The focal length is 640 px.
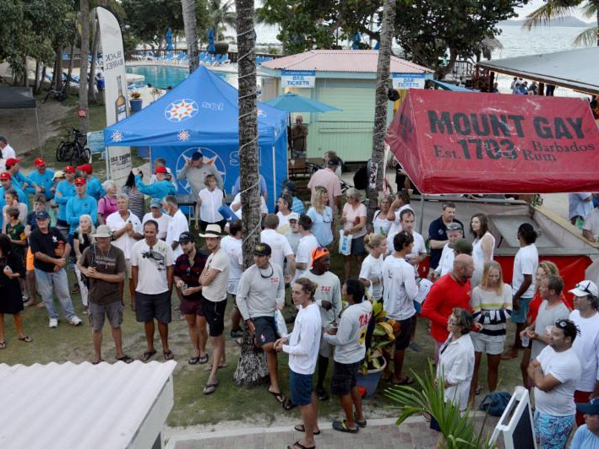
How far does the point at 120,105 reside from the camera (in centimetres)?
1395

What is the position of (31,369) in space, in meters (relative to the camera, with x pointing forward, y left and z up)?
(4.26, 1.79, -0.97)

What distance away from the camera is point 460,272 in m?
6.31

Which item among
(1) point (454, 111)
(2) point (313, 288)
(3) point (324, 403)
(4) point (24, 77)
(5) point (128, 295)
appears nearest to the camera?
(2) point (313, 288)

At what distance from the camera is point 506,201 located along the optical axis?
10755 mm

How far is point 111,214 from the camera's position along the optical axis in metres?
8.96

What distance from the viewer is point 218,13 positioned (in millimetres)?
73321

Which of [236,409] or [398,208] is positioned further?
[398,208]

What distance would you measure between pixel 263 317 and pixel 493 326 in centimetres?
235

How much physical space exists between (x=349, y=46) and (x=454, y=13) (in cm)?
632

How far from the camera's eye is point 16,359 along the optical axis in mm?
7862

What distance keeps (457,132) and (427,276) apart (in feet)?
6.21

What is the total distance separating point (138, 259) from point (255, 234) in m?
1.51

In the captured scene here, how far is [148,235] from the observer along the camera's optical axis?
288 inches

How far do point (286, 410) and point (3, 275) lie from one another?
4.00 metres

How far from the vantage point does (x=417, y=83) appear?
55.7 feet

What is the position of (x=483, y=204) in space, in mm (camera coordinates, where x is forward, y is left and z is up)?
(10706, -3072, 331)

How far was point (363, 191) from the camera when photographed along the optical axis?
14.9 m

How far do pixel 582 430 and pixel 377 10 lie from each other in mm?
21088

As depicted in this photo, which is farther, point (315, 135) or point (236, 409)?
point (315, 135)

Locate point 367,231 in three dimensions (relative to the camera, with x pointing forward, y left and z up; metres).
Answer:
(10.19, -1.07, -0.11)

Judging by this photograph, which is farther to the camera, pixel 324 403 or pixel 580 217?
pixel 580 217

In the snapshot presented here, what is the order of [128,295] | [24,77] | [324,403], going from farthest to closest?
[24,77] → [128,295] → [324,403]
